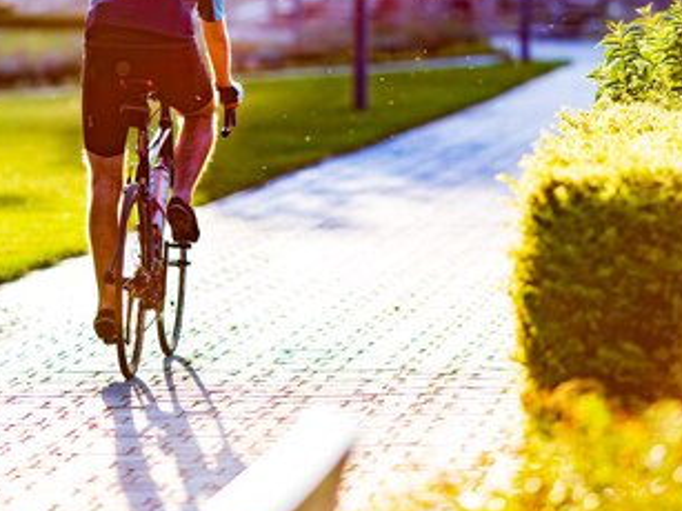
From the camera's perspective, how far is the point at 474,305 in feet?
41.7

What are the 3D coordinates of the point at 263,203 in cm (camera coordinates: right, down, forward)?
(-55, -37, 1851)

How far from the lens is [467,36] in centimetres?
5425

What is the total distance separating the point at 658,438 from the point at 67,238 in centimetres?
1017

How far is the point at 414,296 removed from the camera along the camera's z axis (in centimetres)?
1308

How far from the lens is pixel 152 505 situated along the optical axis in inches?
306

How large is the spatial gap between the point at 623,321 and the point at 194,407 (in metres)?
2.57

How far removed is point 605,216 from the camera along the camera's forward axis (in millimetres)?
7278

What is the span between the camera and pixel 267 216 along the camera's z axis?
17.5 metres

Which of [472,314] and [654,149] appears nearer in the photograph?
[654,149]

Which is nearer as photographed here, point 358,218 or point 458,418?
point 458,418

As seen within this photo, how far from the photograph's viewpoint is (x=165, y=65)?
9.96 meters

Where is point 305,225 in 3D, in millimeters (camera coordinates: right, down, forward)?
(-228, -193, 16813)

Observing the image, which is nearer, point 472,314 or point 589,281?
point 589,281

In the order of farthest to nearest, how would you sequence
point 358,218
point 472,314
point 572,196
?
point 358,218
point 472,314
point 572,196

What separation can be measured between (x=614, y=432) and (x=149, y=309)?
164 inches

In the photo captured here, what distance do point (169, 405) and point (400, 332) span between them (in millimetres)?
2246

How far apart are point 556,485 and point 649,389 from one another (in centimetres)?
133

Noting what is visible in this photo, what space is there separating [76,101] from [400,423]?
81.8ft

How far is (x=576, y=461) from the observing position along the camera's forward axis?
20.5ft

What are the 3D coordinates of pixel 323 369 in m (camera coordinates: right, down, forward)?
(-0.07, 0.46, 10.54)

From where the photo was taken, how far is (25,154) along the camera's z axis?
24402 mm

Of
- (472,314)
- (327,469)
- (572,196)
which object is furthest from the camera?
(472,314)
